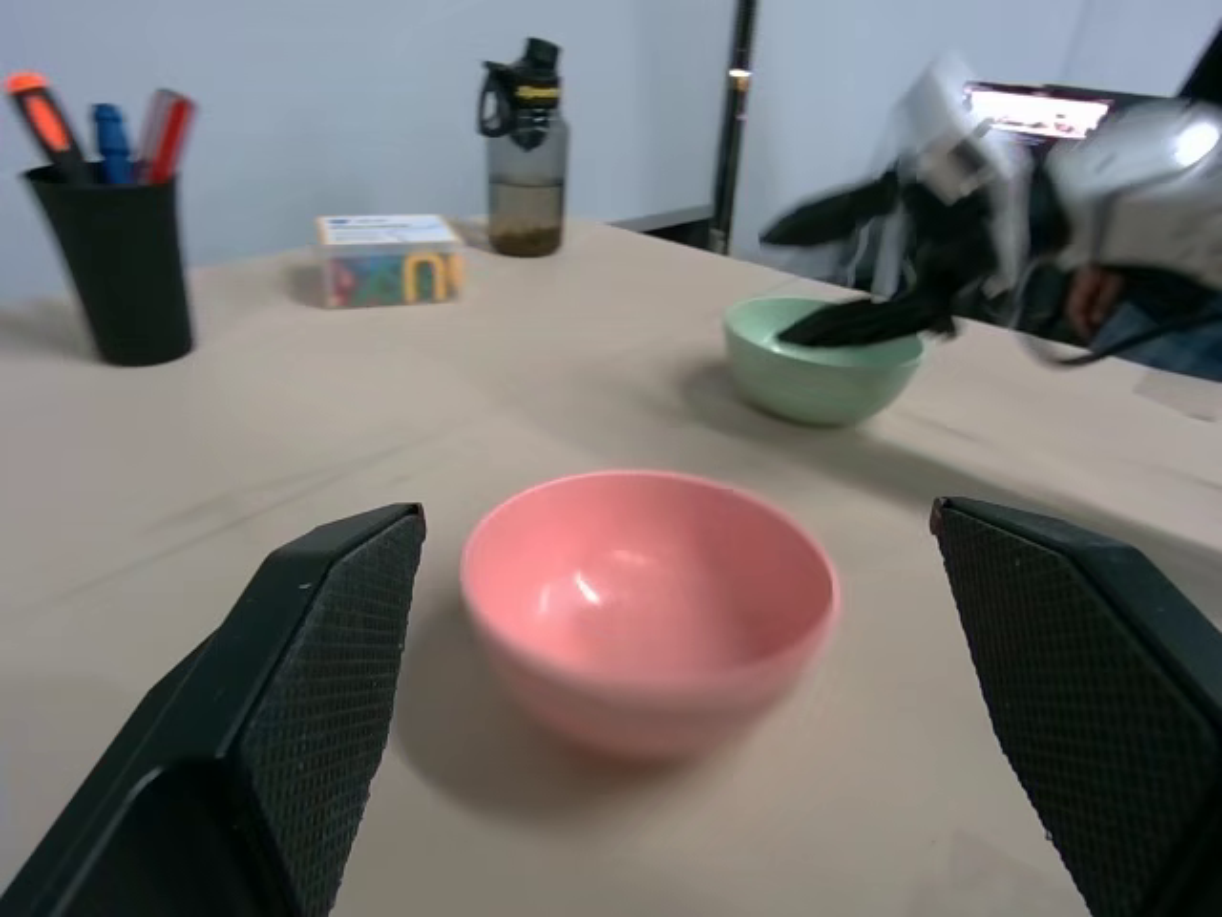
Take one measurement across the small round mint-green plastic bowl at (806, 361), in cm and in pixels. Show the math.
Real span ≈ 11.0 cm
Edge pixels: (725, 332), (897, 393)
Span in pixels = √((897 - 725)² + (393 - 332)²) = 182 px
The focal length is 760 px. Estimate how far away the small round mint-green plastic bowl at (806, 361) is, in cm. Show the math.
Depth = focal length · real span / span in pixels = 760 · 11.0 / 182 = 45.9 cm
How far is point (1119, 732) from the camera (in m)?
0.066
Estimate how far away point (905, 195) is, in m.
0.373
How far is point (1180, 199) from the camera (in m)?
0.322
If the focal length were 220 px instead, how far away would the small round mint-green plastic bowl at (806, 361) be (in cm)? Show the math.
Depth = focal length · real span / span in pixels = 220 · 11.0 / 182 = 13.3 cm
